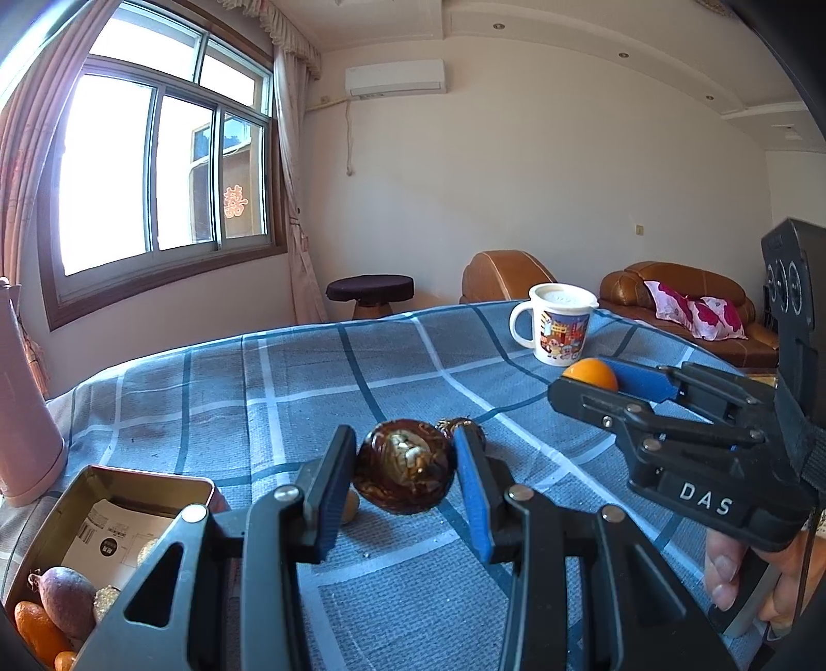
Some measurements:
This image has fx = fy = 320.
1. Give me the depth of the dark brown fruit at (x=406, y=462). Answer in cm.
About 10.6 centimetres from the camera.
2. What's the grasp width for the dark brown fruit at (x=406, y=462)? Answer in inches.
Around 1.4 inches, I'd say.
